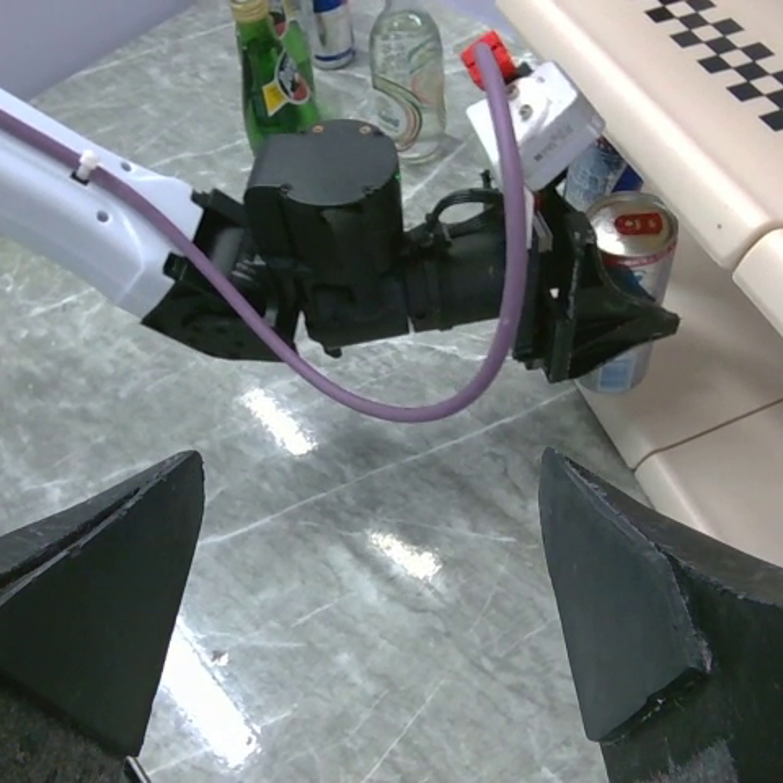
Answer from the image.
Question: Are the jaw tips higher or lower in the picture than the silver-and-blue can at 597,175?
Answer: lower

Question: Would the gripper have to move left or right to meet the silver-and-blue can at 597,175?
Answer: right

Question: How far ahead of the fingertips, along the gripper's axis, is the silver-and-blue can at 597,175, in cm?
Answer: 30.2 centimetres

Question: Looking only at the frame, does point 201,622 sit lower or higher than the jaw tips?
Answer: lower

